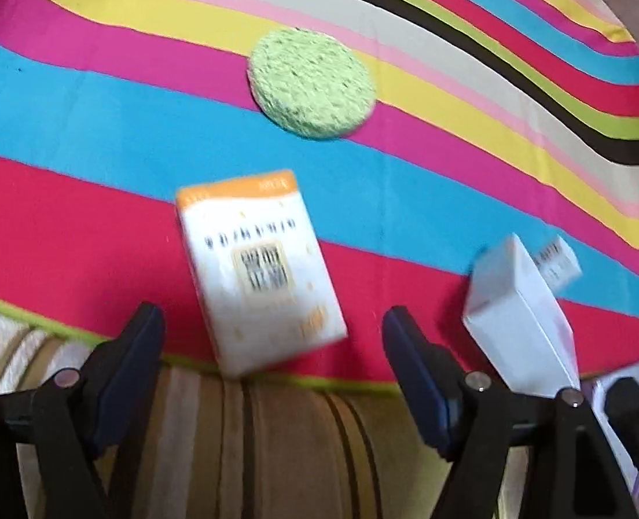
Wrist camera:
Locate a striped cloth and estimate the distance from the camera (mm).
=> (96, 176), 135 millimetres
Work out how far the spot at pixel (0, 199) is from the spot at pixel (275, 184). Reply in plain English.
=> Measured in 3D, the distance from the spot at pixel (0, 199) to the spot at pixel (275, 184) is 130 millimetres.
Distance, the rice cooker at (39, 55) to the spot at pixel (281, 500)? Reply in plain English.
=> I don't see a rice cooker.
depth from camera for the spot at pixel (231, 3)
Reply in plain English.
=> The scene depth at the spot at pixel (231, 3) is 193 millimetres.
